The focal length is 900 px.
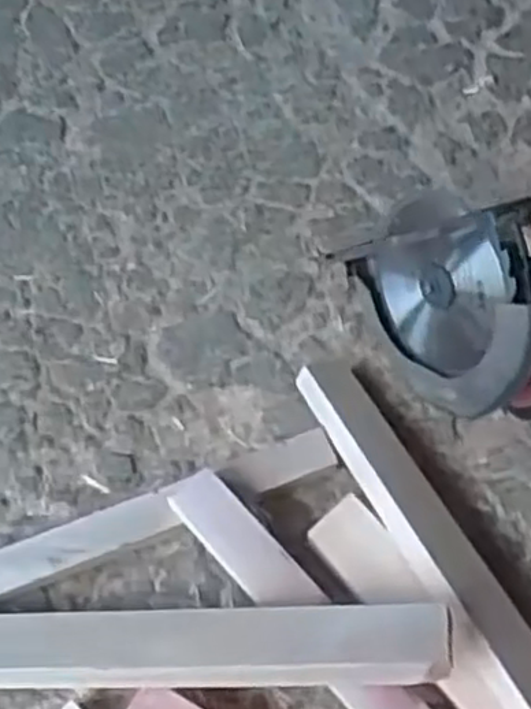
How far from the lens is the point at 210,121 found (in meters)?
1.022

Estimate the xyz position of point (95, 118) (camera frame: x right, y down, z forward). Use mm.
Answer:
(-197, -273, 1038)

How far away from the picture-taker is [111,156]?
3.298ft

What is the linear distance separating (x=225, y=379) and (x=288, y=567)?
0.216 metres

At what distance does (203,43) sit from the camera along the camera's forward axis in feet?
3.565

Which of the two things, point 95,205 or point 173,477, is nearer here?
point 173,477

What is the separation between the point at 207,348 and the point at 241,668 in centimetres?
33.0

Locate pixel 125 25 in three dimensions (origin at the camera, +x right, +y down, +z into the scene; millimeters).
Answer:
(-172, -403, 1099)

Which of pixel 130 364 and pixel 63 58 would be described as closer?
pixel 130 364

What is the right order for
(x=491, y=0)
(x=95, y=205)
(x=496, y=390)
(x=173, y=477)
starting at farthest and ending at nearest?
(x=491, y=0), (x=95, y=205), (x=173, y=477), (x=496, y=390)

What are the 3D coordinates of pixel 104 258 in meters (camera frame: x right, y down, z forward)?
(-0.170, -0.102, 0.950)

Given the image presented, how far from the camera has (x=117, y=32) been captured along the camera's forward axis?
43.04 inches

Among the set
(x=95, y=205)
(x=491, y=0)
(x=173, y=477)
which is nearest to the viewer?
(x=173, y=477)

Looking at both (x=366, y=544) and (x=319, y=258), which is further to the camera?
(x=319, y=258)

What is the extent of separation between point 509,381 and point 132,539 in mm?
353

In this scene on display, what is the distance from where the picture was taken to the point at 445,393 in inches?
31.75

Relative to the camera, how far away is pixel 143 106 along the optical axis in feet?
3.432

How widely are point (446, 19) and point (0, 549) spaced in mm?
803

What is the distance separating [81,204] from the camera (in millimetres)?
982

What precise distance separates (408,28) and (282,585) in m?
0.706

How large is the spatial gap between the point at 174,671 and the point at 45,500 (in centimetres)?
22.6

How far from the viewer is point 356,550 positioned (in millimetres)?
762

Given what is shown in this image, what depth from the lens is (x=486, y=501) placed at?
814 millimetres
